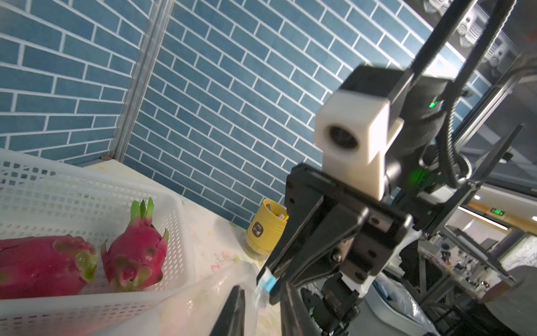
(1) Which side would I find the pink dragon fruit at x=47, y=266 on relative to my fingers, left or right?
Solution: left
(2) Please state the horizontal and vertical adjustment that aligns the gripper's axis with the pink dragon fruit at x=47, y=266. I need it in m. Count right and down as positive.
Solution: (-0.250, 0.093)
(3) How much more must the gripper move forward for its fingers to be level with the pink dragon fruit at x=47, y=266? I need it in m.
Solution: 0.089
